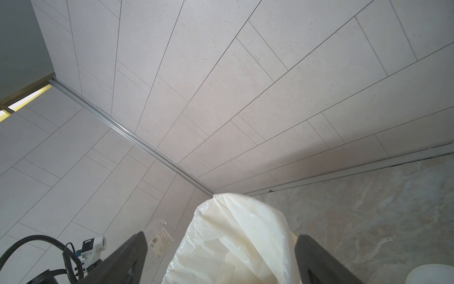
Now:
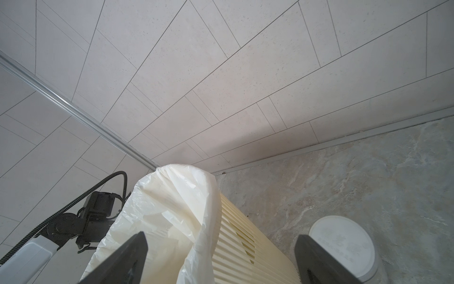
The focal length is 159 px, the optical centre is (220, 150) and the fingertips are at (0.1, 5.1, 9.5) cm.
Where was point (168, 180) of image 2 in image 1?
[225, 207]
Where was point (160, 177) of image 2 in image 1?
[217, 204]
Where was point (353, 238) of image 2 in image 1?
out of view
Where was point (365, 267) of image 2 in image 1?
out of view
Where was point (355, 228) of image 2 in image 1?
out of view
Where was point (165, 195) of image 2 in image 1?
[221, 220]
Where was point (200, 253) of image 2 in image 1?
out of view
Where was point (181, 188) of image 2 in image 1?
[239, 216]
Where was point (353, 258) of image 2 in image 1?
out of view
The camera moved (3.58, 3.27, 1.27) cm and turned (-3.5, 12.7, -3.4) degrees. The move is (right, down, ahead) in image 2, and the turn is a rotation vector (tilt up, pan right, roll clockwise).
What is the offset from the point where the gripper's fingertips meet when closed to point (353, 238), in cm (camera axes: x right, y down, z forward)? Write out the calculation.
Match in image 1: out of view, so can't triangulate
Depth ≈ 18.0 cm
Right of the camera ≈ 15.2 cm
Down from the camera ≈ 9.2 cm
From the fingertips = (right, down, depth) - fingertips = (15.2, 9.2, 18.0) - (0.1, 5.1, 9.5) = (15.1, 4.1, 8.5) cm
Would the fingertips close on that exact spot? no
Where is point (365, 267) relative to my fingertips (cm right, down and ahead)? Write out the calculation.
Match in image 1: out of view, so can't triangulate
Depth ≈ 16.4 cm
Right of the camera ≈ 15.1 cm
Down from the camera ≈ 11.2 cm
From the fingertips = (right, down, depth) - fingertips = (15.1, 11.2, 16.4) - (0.1, 5.1, 9.5) = (15.0, 6.1, 6.9) cm
Would the fingertips close on that exact spot? no
